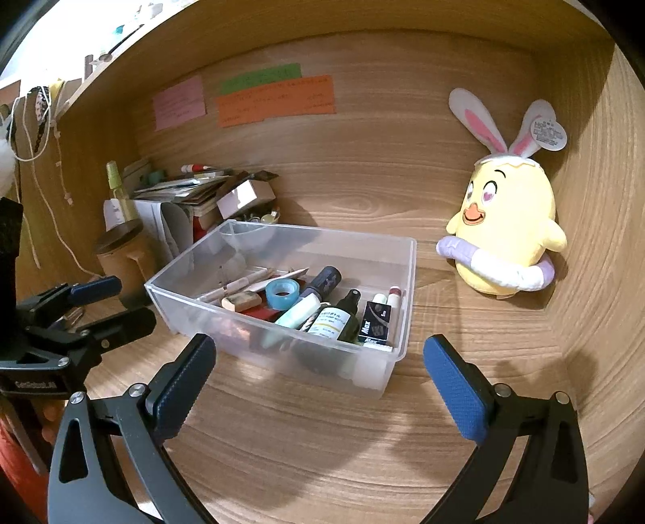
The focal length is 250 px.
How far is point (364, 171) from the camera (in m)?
0.366
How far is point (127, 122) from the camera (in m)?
0.377
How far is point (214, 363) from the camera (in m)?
0.104
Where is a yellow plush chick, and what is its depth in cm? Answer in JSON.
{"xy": [502, 228], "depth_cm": 20.8}
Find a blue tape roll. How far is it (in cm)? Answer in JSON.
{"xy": [281, 302], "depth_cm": 27.4}
